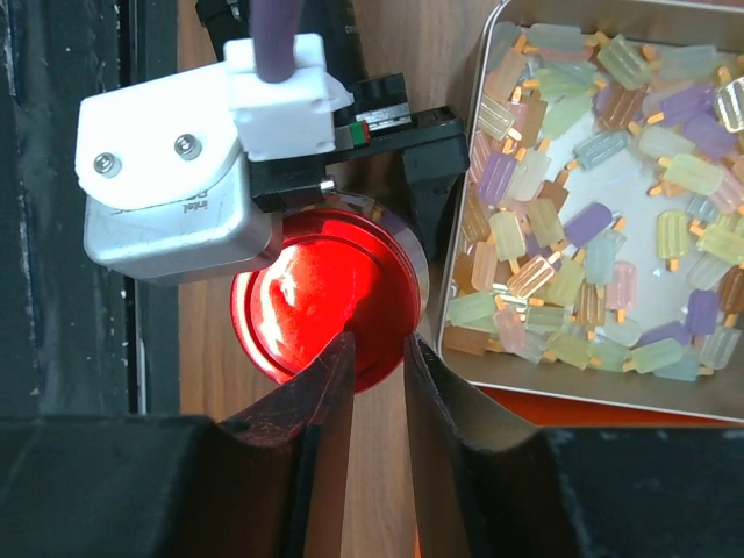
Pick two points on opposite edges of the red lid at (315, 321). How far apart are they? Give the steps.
True size ~ 6.7 cm
Edges: (268, 375), (390, 236)
Apparent size = sqrt((390 - 268)**2 + (375 - 236)**2) = 185 px
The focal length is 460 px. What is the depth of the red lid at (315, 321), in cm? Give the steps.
Depth = focal length * true size / apparent size = 460 * 6.7 / 185 = 16.7 cm
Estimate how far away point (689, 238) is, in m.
0.261
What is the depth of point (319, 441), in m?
0.078
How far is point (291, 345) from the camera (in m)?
0.166
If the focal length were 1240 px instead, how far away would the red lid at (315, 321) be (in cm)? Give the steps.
Depth = focal length * true size / apparent size = 1240 * 6.7 / 185 = 44.9 cm
